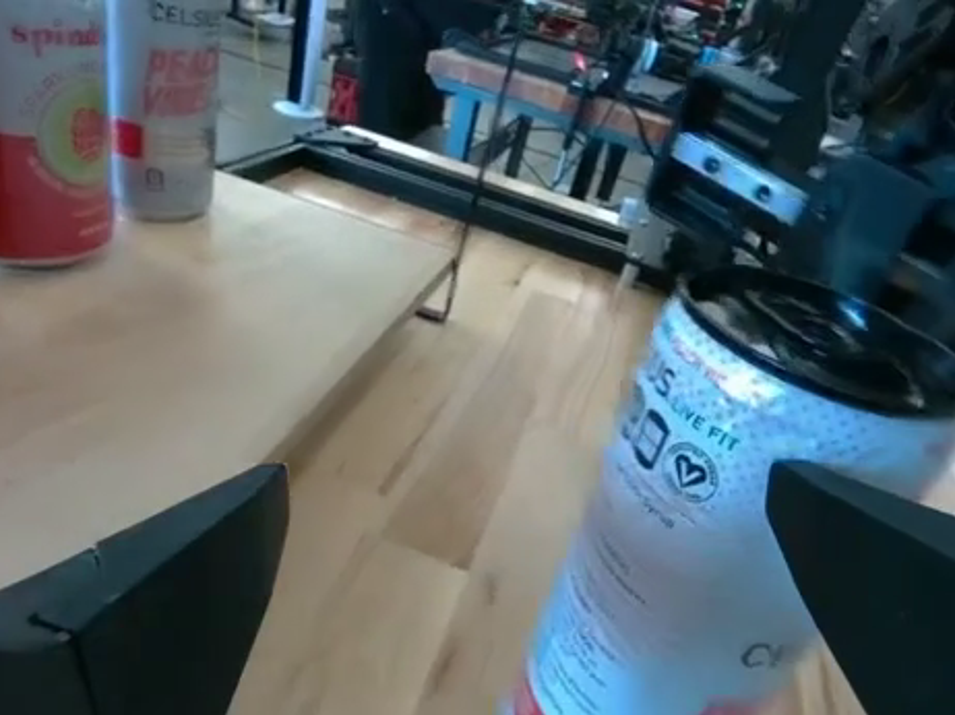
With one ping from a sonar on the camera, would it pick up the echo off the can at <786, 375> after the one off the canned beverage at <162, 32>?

no

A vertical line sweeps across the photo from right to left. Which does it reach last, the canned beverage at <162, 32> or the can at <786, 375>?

the canned beverage

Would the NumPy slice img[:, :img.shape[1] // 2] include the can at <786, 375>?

no

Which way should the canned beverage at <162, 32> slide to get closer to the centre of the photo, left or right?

right

